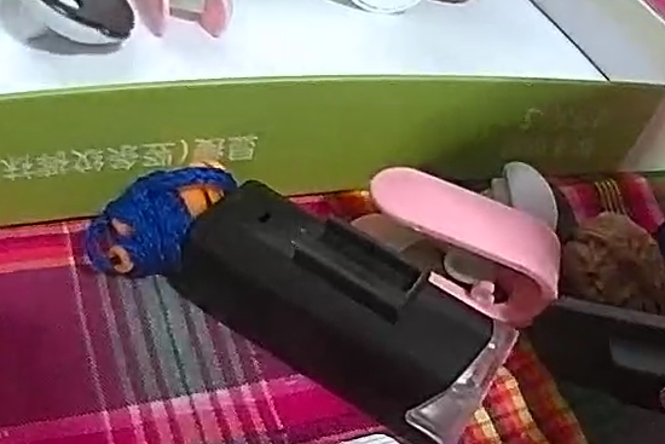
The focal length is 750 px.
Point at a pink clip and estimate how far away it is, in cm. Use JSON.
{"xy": [519, 251], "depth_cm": 15.4}
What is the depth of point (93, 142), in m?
0.148
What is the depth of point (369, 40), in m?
0.239
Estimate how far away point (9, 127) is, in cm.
13.7
